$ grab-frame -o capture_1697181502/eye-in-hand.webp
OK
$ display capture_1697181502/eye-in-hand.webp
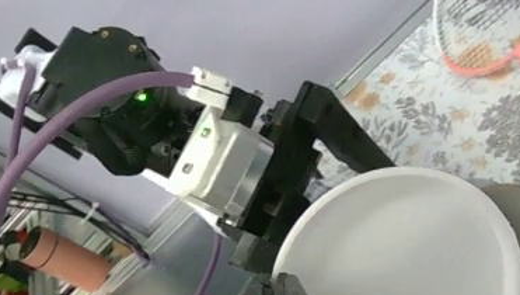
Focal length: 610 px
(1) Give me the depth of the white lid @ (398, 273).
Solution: 15.5 centimetres
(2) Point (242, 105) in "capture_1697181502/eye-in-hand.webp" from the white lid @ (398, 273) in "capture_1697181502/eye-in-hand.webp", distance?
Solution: 16.1 centimetres
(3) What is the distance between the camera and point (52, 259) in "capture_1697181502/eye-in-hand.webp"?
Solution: 95.7 centimetres
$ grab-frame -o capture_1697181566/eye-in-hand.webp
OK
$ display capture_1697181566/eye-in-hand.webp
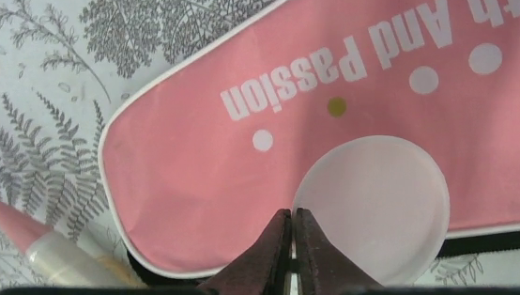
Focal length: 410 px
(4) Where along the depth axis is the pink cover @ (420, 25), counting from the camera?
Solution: 15.9 centimetres
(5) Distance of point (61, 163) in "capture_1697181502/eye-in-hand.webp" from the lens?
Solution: 88.1 centimetres
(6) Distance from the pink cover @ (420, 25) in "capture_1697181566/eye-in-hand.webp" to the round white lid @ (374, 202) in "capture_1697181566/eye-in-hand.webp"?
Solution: 7.3 centimetres
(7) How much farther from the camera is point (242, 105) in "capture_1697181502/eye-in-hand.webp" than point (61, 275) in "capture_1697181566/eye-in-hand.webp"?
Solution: 6.0 centimetres
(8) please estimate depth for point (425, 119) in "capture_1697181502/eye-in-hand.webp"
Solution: 71.4 centimetres
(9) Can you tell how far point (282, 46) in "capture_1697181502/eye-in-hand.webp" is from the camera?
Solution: 88.9 centimetres
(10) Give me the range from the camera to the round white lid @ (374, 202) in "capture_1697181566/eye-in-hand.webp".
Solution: 14.9 centimetres
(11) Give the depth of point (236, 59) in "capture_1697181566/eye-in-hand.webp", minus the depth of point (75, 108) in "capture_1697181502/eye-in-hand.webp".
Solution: -9.6 centimetres
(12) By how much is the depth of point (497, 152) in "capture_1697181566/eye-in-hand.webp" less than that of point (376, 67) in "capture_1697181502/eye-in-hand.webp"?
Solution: 66.8 centimetres
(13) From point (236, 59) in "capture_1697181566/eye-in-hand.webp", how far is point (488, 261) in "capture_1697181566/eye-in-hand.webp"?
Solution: 15.2 centimetres
